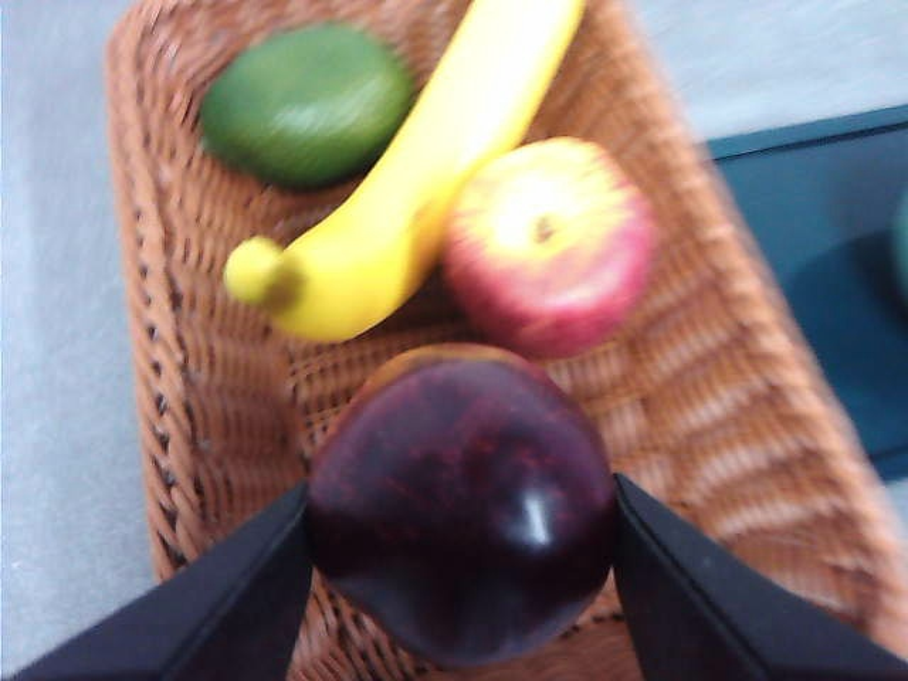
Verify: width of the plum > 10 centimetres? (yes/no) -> no
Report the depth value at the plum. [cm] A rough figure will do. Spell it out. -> nine centimetres
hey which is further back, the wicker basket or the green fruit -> the green fruit
